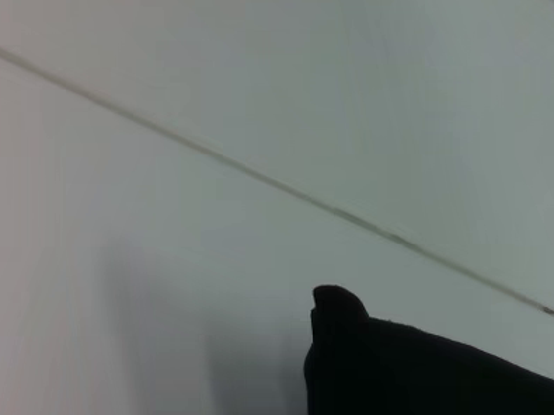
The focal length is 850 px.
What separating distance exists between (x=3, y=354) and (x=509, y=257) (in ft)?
0.94

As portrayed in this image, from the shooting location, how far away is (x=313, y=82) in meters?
0.40

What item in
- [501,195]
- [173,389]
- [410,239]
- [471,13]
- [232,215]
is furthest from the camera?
[471,13]

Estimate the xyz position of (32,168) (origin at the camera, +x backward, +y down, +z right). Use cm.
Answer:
(-24.0, -1.0, -6.7)

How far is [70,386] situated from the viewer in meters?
0.20

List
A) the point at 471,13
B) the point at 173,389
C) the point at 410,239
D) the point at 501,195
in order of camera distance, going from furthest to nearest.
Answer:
the point at 471,13
the point at 501,195
the point at 410,239
the point at 173,389

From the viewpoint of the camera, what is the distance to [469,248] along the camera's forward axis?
0.40 m

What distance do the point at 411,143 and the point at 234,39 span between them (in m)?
0.11

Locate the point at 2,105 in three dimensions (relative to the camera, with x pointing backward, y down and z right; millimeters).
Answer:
(-248, -29, -77)

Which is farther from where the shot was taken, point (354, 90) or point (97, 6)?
point (354, 90)

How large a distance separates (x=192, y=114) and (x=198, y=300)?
8.9 cm

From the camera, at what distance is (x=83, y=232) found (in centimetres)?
23.6

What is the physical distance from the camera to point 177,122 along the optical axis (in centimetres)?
30.2

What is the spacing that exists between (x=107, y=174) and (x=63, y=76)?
40mm

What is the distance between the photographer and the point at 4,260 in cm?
21.3

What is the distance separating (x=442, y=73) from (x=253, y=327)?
322 mm

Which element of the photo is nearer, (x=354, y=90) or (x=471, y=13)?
(x=354, y=90)

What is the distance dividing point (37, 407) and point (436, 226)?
0.23 metres

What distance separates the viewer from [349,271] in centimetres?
31.3

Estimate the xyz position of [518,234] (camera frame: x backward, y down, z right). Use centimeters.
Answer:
(-44.5, 1.4, 12.7)

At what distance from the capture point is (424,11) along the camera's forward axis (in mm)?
589

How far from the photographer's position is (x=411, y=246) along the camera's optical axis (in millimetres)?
358

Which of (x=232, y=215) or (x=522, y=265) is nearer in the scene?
(x=232, y=215)
